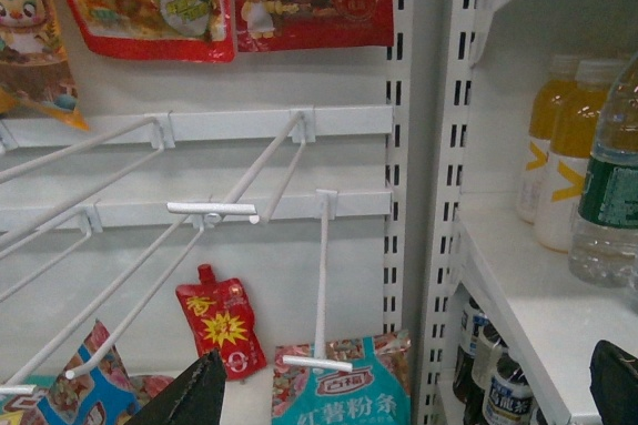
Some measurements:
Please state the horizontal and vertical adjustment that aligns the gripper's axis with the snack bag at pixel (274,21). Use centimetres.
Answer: Left: 9.2 cm / up: 6.0 cm.
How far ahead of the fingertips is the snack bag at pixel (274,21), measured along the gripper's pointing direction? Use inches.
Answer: 15.6 in.
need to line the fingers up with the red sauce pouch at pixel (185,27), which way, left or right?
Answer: Left.
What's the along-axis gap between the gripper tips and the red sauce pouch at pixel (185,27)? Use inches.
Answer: 15.6 in.
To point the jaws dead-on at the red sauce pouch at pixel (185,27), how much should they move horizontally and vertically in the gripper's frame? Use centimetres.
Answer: Left: 17.4 cm / up: 5.6 cm.
